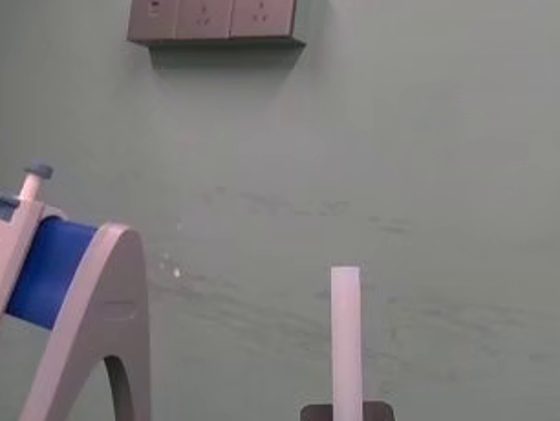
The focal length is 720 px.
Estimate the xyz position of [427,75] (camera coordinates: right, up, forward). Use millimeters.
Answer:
(154, 141, 742)

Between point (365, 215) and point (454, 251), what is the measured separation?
0.351 ft

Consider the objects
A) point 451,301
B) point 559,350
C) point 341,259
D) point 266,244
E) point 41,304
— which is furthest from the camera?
point 266,244

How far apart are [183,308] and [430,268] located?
0.330 m

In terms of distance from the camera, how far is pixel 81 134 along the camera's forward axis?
1.037 m

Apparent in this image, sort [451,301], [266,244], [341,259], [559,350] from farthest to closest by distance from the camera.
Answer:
[266,244] → [341,259] → [451,301] → [559,350]

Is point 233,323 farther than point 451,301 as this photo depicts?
Yes

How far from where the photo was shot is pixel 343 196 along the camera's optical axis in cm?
78.8

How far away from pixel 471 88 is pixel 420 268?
18.8 centimetres

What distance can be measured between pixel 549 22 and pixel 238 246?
1.391ft

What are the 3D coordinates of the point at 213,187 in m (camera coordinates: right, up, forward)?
(-0.082, 0.029, 0.893)

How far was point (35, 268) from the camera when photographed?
0.478 m

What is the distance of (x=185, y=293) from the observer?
2.969 feet

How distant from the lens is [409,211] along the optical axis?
0.743 meters

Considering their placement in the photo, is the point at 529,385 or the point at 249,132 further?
the point at 249,132

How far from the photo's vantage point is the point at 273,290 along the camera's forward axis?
83.2 cm

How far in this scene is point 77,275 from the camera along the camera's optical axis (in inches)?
17.43

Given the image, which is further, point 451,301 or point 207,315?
point 207,315

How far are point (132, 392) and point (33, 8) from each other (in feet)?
2.740

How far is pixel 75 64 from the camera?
105.7cm

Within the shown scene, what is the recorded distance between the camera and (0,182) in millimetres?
1133

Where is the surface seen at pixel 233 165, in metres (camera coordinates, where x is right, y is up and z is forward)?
(-0.056, 0.055, 0.878)

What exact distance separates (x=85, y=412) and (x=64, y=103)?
0.439 m
